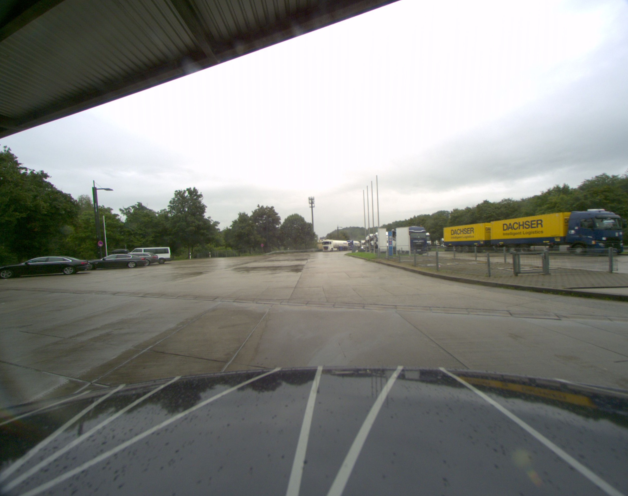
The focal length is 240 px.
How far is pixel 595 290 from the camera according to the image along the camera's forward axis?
21.4ft

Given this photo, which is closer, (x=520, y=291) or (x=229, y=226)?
(x=520, y=291)

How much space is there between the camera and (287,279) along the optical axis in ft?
38.5

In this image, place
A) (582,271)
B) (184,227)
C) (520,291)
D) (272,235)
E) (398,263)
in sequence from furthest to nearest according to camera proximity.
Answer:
(272,235) → (184,227) → (398,263) → (582,271) → (520,291)

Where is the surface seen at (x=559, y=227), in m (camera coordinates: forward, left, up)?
(21.31, -22.74, 1.91)

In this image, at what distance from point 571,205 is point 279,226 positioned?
5689 centimetres

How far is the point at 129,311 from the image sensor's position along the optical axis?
678 centimetres

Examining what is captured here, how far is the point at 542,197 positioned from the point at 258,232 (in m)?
54.2

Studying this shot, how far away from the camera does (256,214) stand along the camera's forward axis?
58273 millimetres

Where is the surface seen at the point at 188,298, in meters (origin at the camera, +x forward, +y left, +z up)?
(7.99, 4.16, -1.69)

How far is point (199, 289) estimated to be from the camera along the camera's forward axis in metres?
9.71

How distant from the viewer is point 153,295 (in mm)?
8873

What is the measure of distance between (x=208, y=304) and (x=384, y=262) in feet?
46.9

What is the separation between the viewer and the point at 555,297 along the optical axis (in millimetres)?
6260

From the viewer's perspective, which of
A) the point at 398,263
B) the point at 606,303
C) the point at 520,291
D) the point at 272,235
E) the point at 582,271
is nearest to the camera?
the point at 606,303

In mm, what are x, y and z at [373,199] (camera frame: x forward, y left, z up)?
(31336, -7936, 6422)

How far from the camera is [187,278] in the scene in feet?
43.8

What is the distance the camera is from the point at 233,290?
9.26 meters

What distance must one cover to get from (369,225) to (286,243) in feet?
106

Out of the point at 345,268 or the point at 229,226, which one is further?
the point at 229,226

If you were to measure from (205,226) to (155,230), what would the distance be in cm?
768

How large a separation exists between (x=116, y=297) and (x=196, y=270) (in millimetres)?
10361

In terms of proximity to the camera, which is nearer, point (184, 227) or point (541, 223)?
point (541, 223)
